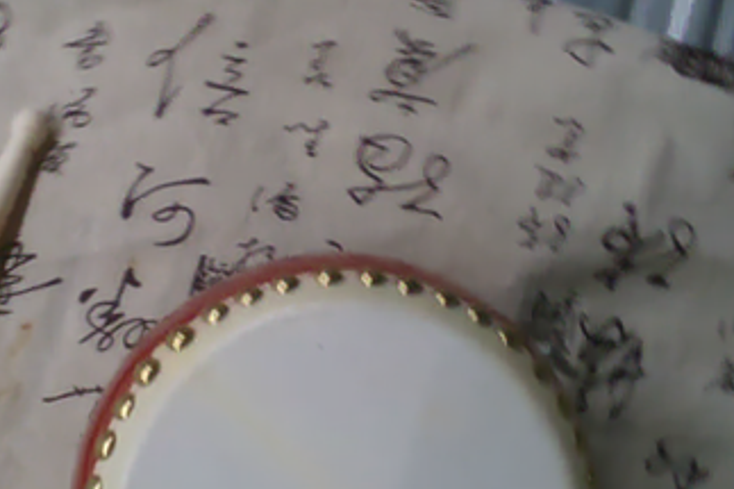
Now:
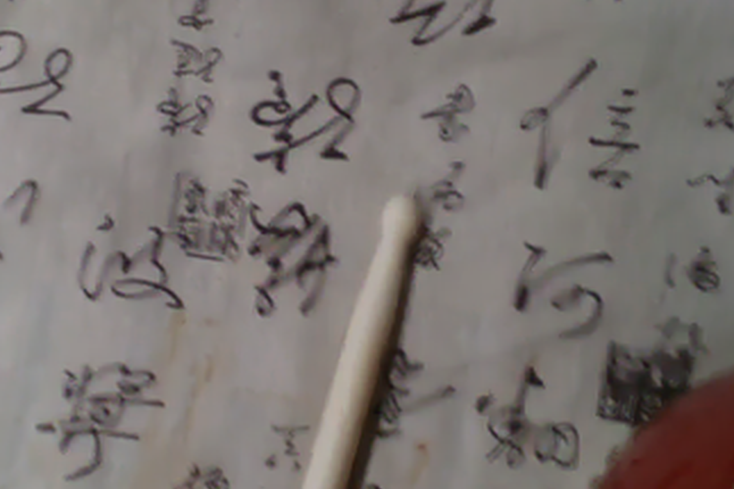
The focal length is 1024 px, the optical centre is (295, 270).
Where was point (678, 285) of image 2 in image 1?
[261, 211]
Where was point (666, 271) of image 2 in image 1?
[253, 199]
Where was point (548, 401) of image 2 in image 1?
[141, 299]
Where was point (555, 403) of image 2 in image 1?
[146, 301]
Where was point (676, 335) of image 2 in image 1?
[255, 254]
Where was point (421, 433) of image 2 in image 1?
[28, 314]
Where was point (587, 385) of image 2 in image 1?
[176, 289]
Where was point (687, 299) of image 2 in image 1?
[267, 224]
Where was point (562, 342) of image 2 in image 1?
[157, 249]
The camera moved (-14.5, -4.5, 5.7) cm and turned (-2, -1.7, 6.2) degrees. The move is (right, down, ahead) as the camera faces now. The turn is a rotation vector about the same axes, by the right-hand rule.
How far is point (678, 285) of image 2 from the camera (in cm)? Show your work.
Match in image 1: (261, 211)
Lens distortion: small
Corrected for the turn = (261, 211) rotated by (2, 1.7, -6.2) degrees = (283, 178)
Shift in x = 283 − 678 = -395 px
Pixels from centre = 283 − 295 = -12 px
Depth = (focal length × move right − pixels from centre × move ahead) / shift = (1024 × (-14.5) − (-12) × 5.7) / (-395) = (-14848 − (-68.4)) / (-395) = -14779.6 / (-395) = 37.4 cm
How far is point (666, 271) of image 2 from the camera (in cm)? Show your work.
Match in image 1: (253, 199)
Lens distortion: small
Corrected for the turn = (253, 199) rotated by (2, 1.7, -6.2) degrees = (274, 166)
Shift in x = 274 − 666 = -392 px
Pixels from centre = 274 − 295 = -21 px
Depth = (focal length × move right − pixels from centre × move ahead) / shift = (1024 × (-14.5) − (-21) × 5.7) / (-392) = (-14848 − (-119.7)) / (-392) = -14728.3 / (-392) = 37.6 cm
